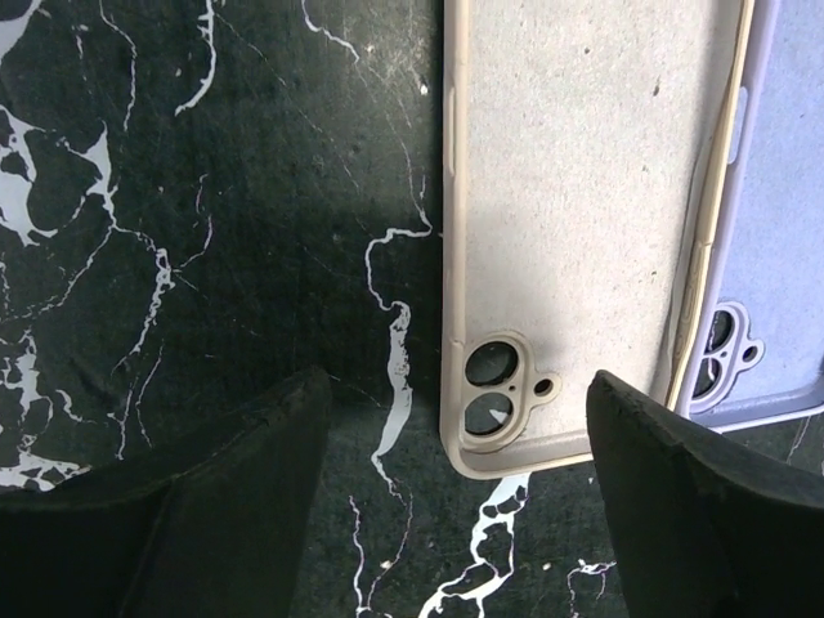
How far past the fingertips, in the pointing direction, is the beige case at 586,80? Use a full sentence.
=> Moving straight along its axis, the tool tip reaches the level of the beige case at 586,80 after 5.0 centimeters.
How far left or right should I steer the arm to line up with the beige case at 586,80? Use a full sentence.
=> The lateral shift required before the jaws line up with the beige case at 586,80 is 3.2 centimeters to the right.
